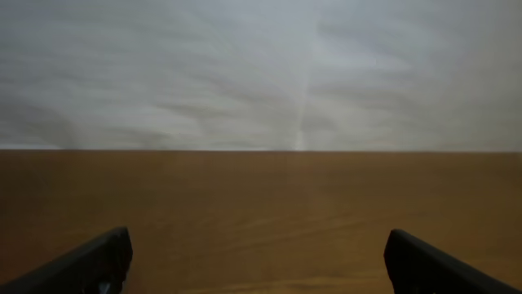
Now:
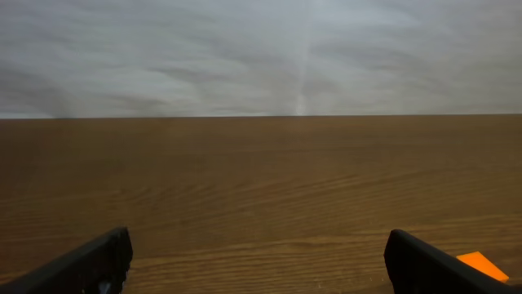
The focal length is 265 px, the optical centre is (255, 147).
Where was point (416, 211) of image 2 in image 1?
hidden
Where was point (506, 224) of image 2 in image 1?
[500, 268]
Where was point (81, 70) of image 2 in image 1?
[91, 105]
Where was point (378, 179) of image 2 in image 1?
[374, 218]
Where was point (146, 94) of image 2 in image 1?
[151, 128]
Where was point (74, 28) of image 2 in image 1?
[89, 67]
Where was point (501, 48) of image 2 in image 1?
[488, 91]
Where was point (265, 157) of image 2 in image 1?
[264, 193]
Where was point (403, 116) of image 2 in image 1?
[398, 153]
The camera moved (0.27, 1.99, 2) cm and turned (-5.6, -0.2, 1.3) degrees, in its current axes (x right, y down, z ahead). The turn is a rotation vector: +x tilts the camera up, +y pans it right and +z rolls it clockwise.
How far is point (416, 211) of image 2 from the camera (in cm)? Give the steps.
Match in image 1: hidden, so can't triangulate
Depth ≈ 39.1 cm
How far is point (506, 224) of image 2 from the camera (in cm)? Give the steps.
Match in image 1: (500, 268)
Lens distortion: small
Corrected for the turn = (500, 268) rotated by (5.6, 0.2, -1.3) degrees = (495, 233)
Parallax in x = 495 - 506 = -11 px
Pixels from centre = 495 - 255 = 240 px
Depth = (focal length × move right - pixels from centre × move ahead) / parallax = (265 × 0.27 - 240 × 2) / (-11) = (71.55 - 480) / (-11) = -408.45 / (-11) = 37.1 cm
